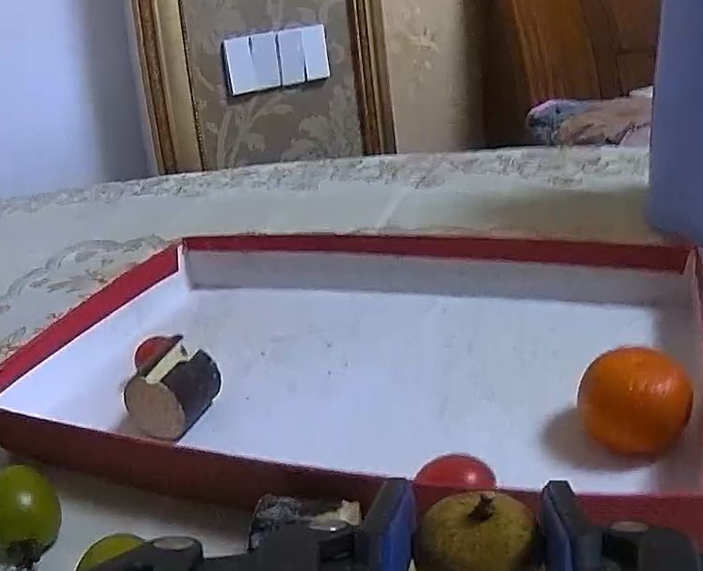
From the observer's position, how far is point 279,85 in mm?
1117

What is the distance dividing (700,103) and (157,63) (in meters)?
0.832

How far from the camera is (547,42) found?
1.238 m

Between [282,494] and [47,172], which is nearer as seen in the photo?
[282,494]

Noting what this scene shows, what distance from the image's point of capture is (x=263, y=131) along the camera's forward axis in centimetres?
113.5

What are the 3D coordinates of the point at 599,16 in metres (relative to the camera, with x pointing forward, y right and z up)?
(1.306, 0.490, 0.562)

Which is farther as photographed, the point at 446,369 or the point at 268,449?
the point at 446,369

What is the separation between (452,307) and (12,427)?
0.768 ft

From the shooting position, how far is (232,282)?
0.447 m

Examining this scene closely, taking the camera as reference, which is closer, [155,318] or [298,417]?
[298,417]

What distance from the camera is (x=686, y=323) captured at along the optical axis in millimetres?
321

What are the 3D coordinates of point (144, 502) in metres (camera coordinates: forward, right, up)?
(0.267, -0.086, -0.085)

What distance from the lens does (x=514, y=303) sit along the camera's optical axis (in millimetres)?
369

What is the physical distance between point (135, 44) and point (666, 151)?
84.3cm

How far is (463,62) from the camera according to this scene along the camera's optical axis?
1307 millimetres

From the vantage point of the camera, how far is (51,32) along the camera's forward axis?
1.010m

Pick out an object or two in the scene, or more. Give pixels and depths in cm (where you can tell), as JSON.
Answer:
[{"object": "yellow-brown pear", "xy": [475, 557], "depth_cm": 11.9}, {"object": "red tomato", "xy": [456, 472], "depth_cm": 22.1}, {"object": "red box", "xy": [346, 477], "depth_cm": 21.3}, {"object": "dark chunk", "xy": [299, 512]}]

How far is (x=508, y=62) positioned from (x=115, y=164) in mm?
733
